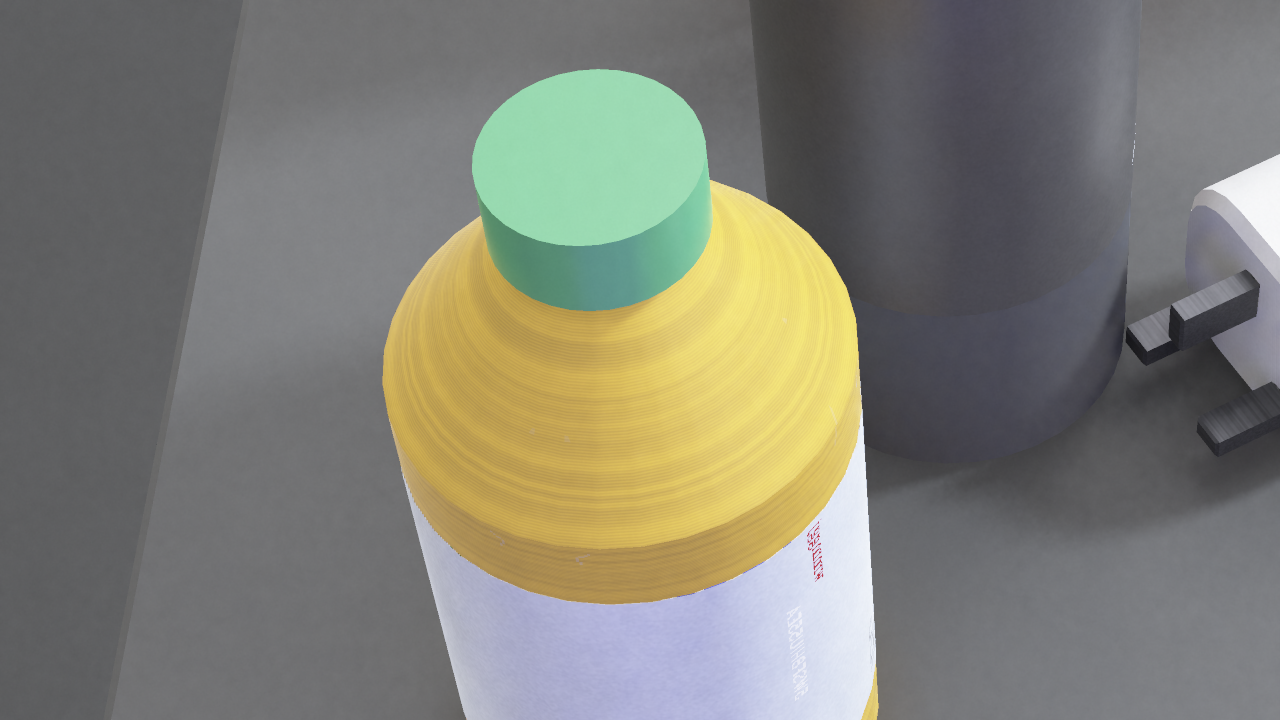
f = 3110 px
**Tell me which of point (457, 234) and point (7, 171) sits nearer to the lens.**
Point (457, 234) sits closer.

**whats closer to the camera point (625, 403) or point (966, 544)**
point (625, 403)

**From this vantage point, how far off is the bottle at (634, 429)?**
I'd estimate 404 millimeters.

**Let me know whether point (1043, 132) is farther from the camera than 350 millimeters.**
Yep.

